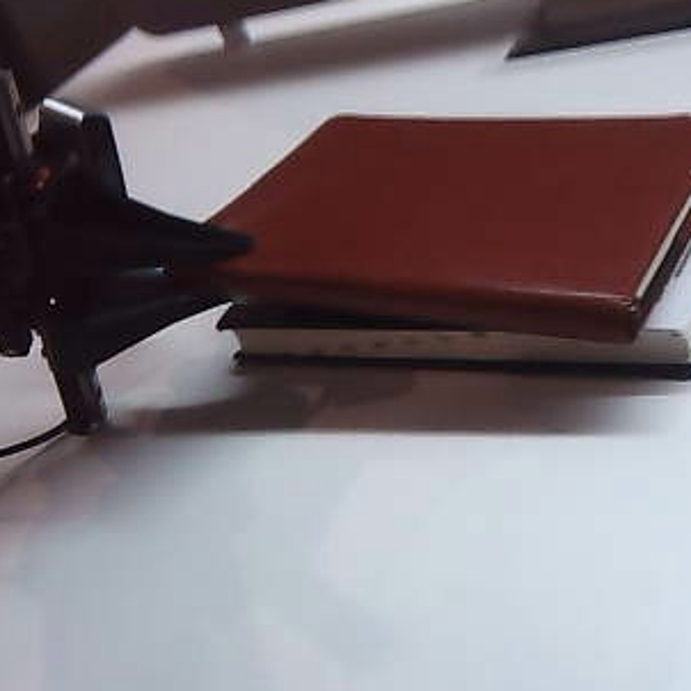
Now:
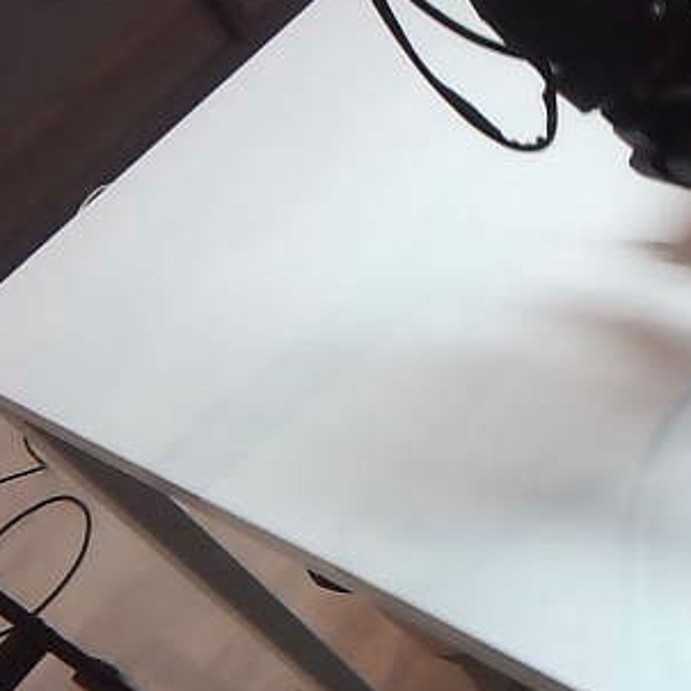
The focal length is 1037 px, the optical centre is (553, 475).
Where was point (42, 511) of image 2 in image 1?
out of view
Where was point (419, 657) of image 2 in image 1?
out of view
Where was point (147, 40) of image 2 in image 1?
out of view
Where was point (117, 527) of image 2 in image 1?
out of view
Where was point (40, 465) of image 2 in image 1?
out of view
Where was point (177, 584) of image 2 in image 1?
out of view
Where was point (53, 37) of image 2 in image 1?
out of view
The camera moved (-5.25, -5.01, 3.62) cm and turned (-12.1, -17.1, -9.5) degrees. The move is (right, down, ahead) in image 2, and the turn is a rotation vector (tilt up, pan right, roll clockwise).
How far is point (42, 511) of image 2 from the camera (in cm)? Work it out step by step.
Match in image 1: out of view, so can't triangulate
Depth: about 190.3 cm
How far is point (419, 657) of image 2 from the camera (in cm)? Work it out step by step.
Match in image 1: out of view, so can't triangulate
Depth: about 134.6 cm
